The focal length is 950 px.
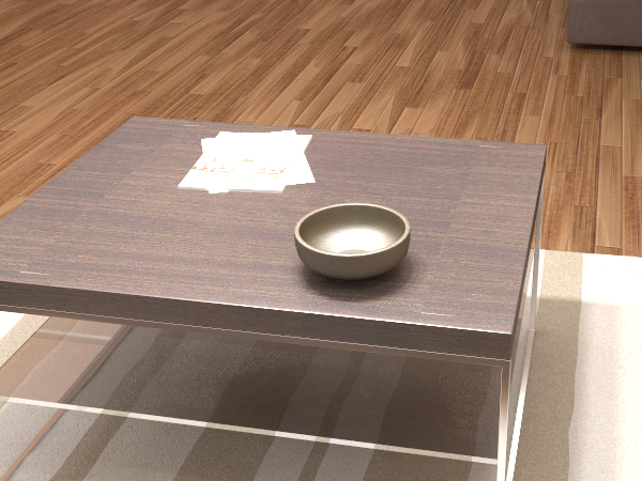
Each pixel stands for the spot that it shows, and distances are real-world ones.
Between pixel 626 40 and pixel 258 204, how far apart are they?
3225mm

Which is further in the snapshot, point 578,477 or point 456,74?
point 456,74

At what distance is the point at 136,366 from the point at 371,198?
0.62 m

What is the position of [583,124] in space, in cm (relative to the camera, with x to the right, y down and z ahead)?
(111, -49, 392)

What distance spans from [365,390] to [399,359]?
0.13 m

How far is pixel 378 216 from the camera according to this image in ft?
6.17

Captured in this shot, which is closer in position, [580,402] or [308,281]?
[308,281]

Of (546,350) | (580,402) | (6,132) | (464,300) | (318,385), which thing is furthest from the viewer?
(6,132)

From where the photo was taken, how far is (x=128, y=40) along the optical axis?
5.28 metres

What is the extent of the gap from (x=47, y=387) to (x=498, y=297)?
97 centimetres

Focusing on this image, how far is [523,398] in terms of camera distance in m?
2.31

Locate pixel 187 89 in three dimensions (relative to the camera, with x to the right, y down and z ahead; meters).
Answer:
(-0.62, -0.71, 4.51)

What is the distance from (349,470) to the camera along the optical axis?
7.00 ft

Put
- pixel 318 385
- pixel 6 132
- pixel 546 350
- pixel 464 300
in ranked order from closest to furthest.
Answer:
pixel 464 300, pixel 318 385, pixel 546 350, pixel 6 132

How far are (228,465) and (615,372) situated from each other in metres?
1.00

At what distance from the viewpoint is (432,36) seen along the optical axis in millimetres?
5138

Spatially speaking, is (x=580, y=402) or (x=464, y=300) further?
(x=580, y=402)

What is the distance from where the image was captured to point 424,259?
1842 mm

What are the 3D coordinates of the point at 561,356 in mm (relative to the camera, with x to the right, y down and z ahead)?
(632, 306, 2459)

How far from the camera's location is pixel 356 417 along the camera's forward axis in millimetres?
1884

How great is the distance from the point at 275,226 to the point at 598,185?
1.78 metres

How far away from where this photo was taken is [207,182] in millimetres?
2194

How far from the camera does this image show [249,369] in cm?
205
